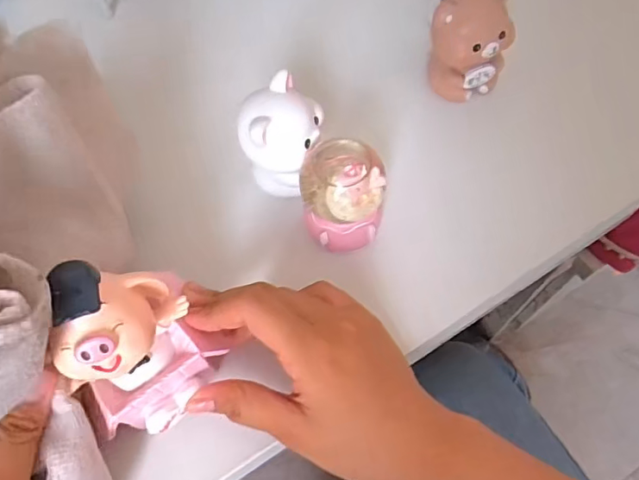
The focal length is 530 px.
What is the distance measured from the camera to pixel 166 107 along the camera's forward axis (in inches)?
14.04

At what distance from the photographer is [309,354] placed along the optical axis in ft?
0.725

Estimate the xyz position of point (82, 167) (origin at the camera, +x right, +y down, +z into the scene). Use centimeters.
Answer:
(-10.4, -3.1, 23.2)

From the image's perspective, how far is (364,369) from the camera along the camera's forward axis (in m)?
0.223

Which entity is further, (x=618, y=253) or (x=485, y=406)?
(x=618, y=253)

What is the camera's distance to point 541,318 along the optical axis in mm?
997

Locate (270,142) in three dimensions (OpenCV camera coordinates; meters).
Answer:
(-0.025, -0.050, 0.270)

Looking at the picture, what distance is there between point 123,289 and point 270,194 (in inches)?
4.90

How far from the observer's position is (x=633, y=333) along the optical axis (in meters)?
1.002

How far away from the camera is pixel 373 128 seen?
33.8cm

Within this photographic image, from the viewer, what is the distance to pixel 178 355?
0.823 ft

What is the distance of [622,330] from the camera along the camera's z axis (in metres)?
1.010

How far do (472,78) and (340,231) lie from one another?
0.140m

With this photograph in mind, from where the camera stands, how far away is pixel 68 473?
21.6 centimetres

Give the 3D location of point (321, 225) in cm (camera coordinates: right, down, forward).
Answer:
(0.1, -0.8, 28.5)

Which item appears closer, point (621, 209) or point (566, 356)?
point (621, 209)

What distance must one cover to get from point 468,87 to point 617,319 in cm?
87.1

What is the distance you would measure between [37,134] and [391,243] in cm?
18.7

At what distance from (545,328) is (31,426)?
95.9cm

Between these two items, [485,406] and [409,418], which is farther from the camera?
[485,406]

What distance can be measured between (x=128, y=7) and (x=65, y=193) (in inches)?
9.38

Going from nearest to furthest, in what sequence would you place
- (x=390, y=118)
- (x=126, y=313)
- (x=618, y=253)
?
(x=126, y=313), (x=390, y=118), (x=618, y=253)

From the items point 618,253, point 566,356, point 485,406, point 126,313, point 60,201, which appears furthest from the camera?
point 566,356
